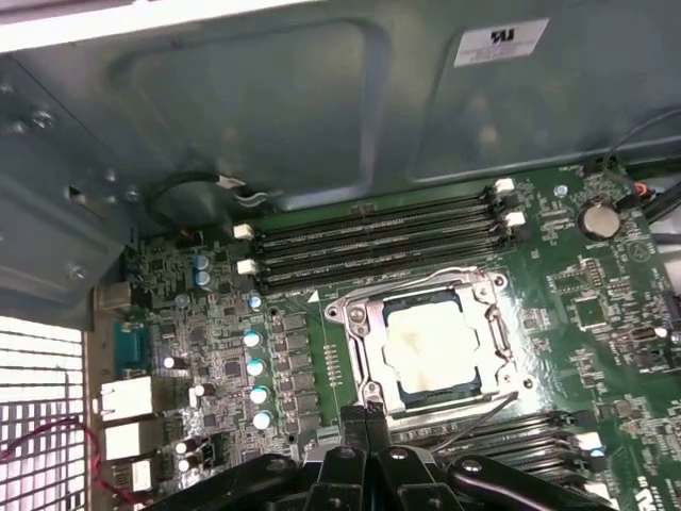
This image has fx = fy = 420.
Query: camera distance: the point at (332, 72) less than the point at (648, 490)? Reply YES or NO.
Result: YES
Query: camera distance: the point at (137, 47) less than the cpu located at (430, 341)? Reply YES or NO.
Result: YES
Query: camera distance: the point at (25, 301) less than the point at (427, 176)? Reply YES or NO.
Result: YES
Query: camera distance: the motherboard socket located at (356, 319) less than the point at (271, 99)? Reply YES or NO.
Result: NO
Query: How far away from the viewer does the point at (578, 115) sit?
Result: ~8.1 inches
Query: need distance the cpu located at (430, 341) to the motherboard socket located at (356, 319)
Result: ~1.6 inches
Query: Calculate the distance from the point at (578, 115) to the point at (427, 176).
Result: ~3.1 inches
